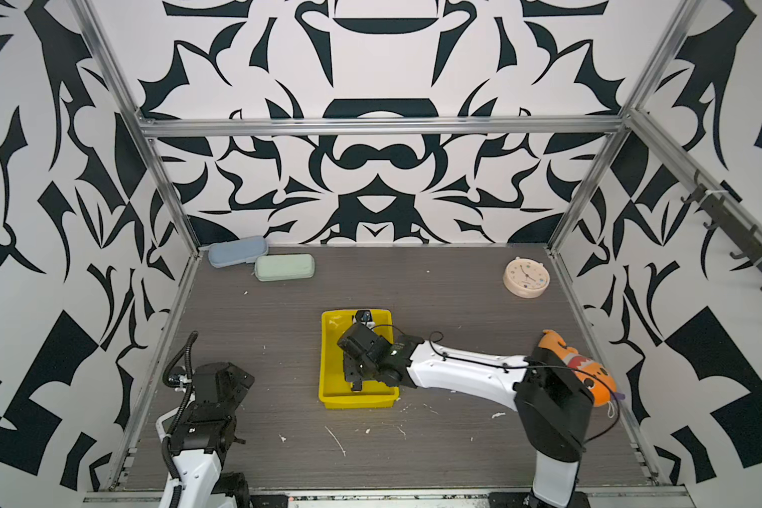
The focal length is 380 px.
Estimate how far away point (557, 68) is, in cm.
86.1
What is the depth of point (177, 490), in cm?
50.5
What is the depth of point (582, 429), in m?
0.488
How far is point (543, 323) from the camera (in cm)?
110.4
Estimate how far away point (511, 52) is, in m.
0.841
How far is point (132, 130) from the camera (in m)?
0.944
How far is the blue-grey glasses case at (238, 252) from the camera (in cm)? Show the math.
True span ≈ 17.8 cm
Edges: (209, 256), (267, 247)
Span in the image = √((267 − 209)² + (256 − 247)²) = 59 px
Depth = focal length × true span ÷ span in the image = 380 × 17.8 ÷ 59 = 114.6 cm
